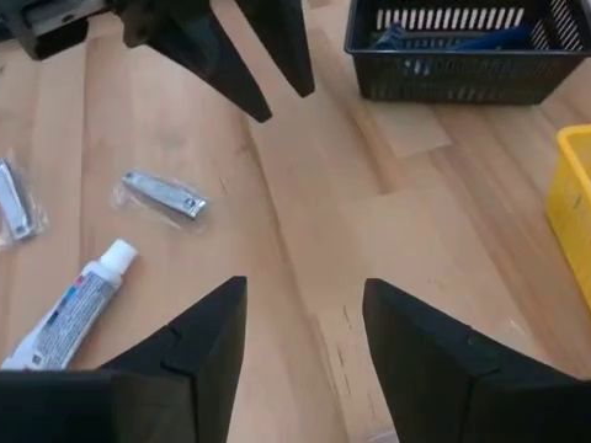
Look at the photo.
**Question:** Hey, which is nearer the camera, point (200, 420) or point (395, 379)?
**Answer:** Point (200, 420).

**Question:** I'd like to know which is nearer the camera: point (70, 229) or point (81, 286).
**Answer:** Point (81, 286).

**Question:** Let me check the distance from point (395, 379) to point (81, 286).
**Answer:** Roughly 0.204 m.

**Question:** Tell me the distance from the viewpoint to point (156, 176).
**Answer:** Roughly 0.293 m.

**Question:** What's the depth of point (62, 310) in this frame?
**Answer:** Roughly 0.223 m.

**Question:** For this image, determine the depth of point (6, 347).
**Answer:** Roughly 0.233 m.

